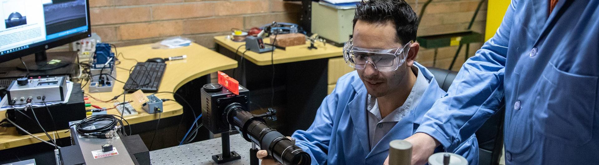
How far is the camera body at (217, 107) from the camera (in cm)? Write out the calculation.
Edges: (216, 83), (216, 133)
Actual size ≈ 12.4 cm
Size in pixels = 133 - 83 = 50 px
Focal length ≈ 480 px
Depth = focal length × actual size / size in pixels = 480 × 12.4 / 50 = 119.0 cm
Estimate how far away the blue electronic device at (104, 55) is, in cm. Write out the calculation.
Edges: (103, 42), (103, 68)
Actual size ≈ 12.0 cm
Size in pixels = 68 - 42 = 26 px
Depth = focal length × actual size / size in pixels = 480 × 12.0 / 26 = 221.5 cm
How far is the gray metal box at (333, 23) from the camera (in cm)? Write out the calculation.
Edges: (311, 23), (352, 23)
Actual size ≈ 25.1 cm
Size in pixels = 352 - 311 = 41 px
Depth = focal length × actual size / size in pixels = 480 × 25.1 / 41 = 293.9 cm
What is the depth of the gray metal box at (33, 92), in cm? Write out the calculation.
Edges: (7, 92), (67, 88)
Actual size ≈ 19.6 cm
Size in pixels = √((67 - 7)² + (92 - 88)²) = 60 px
Depth = focal length × actual size / size in pixels = 480 × 19.6 / 60 = 156.8 cm
